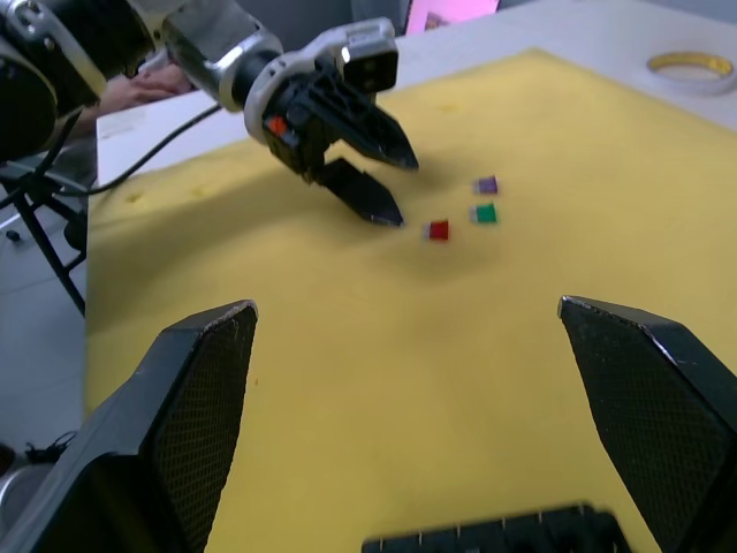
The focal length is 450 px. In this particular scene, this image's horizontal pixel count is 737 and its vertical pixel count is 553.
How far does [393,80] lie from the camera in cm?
31.5

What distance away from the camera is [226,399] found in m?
0.08

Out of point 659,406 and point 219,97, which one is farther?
point 219,97

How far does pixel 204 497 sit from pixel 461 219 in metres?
0.28

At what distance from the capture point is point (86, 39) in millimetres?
268

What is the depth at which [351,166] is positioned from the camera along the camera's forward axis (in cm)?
34.2

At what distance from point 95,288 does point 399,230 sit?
221 mm

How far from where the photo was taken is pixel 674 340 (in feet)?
0.23

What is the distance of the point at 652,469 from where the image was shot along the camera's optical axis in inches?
2.84

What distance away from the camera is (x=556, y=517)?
15.5 cm

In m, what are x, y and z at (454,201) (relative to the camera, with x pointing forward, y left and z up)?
(0.335, -0.063, 0.052)

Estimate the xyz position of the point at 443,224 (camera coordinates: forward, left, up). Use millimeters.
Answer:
(317, -52, 33)

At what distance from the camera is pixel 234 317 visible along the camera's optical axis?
0.295 ft

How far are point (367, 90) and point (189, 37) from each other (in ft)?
0.41

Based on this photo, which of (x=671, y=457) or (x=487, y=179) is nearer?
(x=671, y=457)

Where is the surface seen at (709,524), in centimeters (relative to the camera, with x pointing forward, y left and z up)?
(6.1, -4.6, -3.5)

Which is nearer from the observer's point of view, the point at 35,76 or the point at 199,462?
the point at 199,462

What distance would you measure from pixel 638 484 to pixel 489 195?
0.924ft

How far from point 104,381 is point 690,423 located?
0.931ft

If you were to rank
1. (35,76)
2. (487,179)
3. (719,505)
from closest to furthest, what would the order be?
(719,505)
(35,76)
(487,179)

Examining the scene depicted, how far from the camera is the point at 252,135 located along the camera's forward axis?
0.30m

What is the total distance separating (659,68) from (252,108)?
1.620 ft

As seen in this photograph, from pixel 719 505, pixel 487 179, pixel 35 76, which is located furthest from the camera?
pixel 487 179
